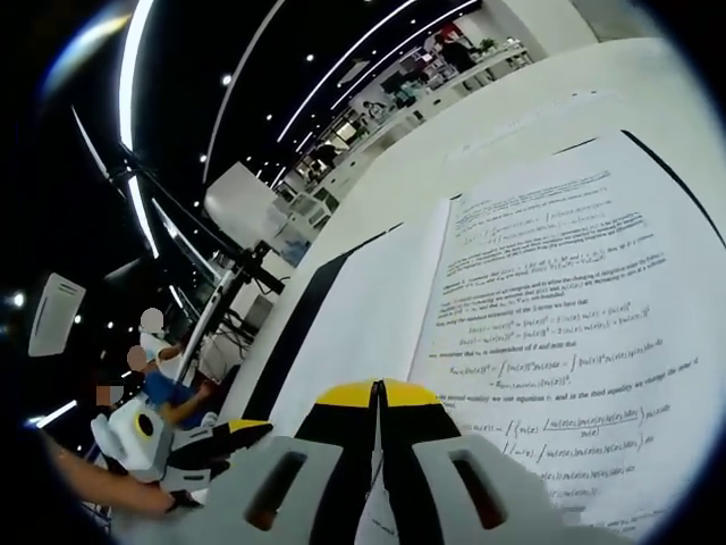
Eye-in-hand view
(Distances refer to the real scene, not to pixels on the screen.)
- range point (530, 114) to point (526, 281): 30.2 cm
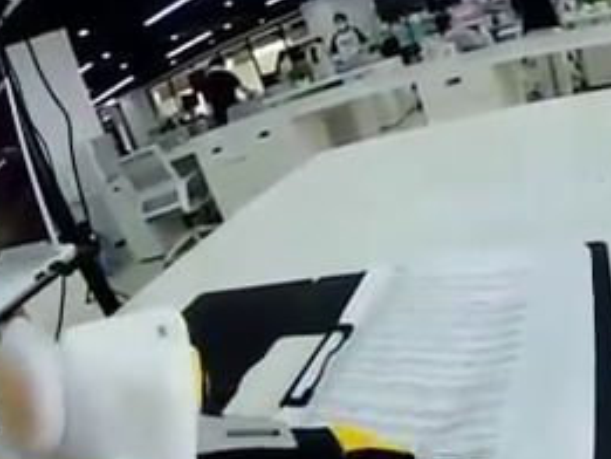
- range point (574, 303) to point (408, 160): 60.1 cm
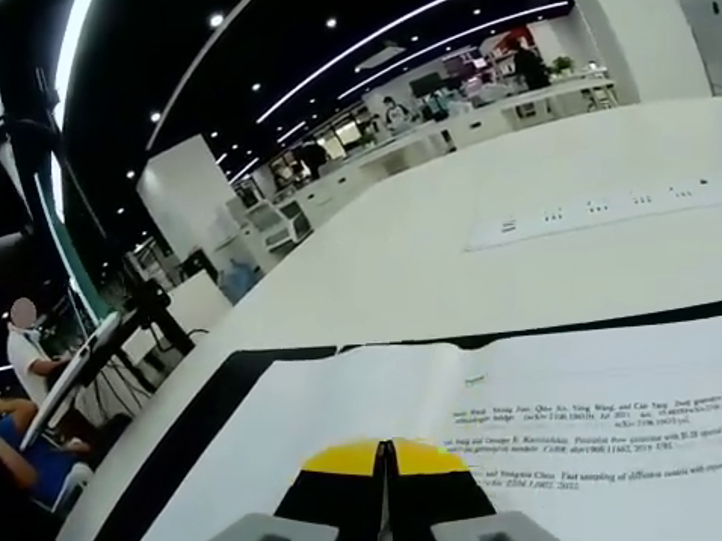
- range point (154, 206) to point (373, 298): 497.0 cm
